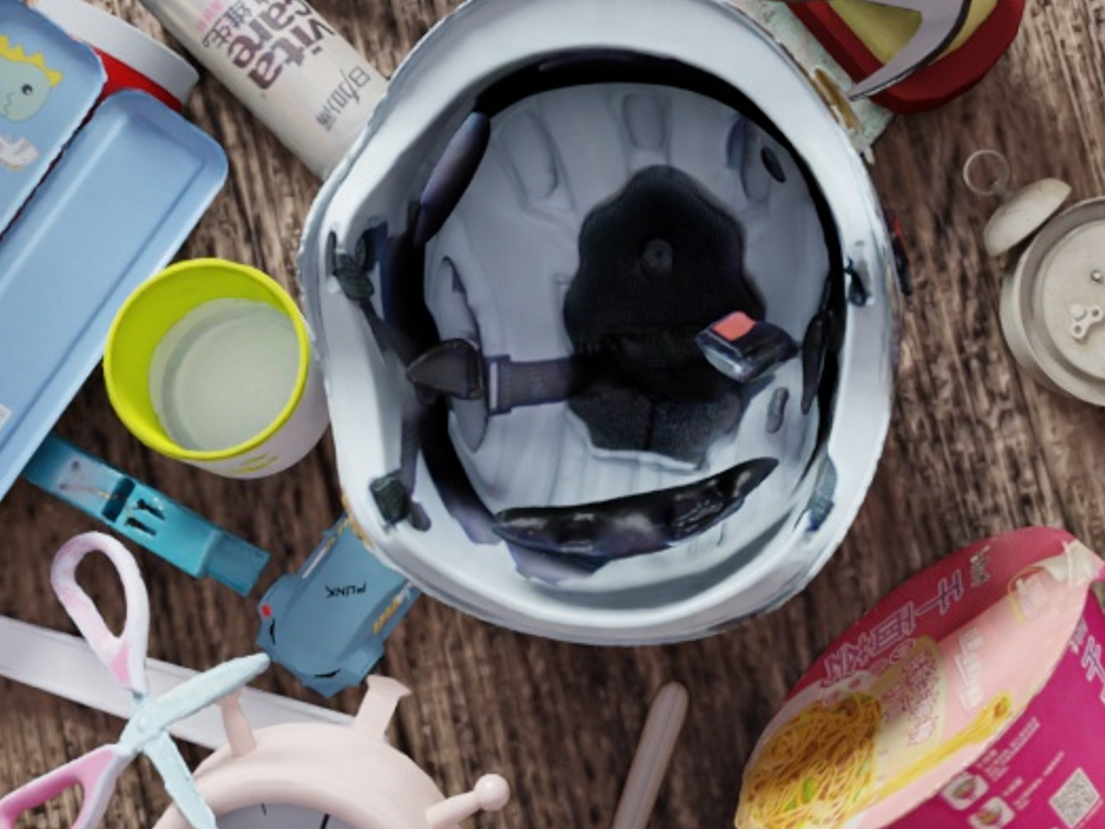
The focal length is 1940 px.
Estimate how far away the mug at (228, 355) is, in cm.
82.8
